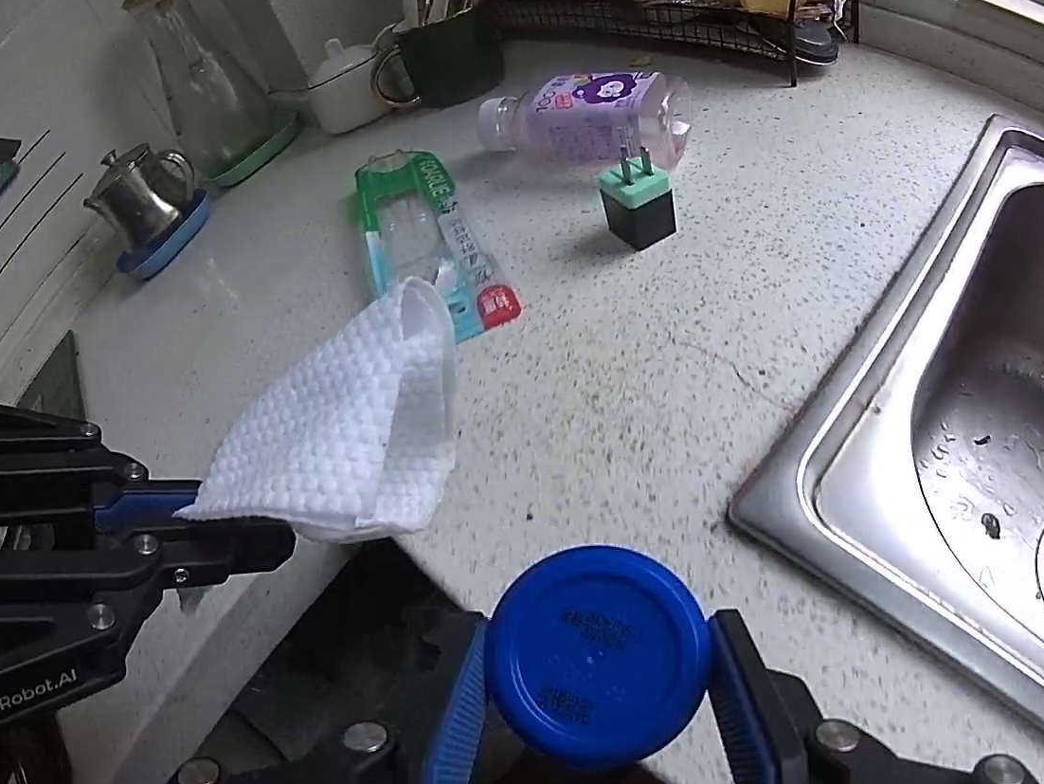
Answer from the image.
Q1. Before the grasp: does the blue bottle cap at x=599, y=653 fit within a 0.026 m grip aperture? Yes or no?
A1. No

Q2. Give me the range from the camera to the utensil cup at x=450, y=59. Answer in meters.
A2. I'd estimate 0.398 m.

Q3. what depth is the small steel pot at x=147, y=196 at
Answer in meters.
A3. The small steel pot at x=147, y=196 sits about 0.386 m away.

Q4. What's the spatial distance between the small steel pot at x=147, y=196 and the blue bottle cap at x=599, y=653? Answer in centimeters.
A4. Around 60.5 cm.

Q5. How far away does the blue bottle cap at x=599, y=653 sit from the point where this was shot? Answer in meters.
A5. Looks like 0.107 m.

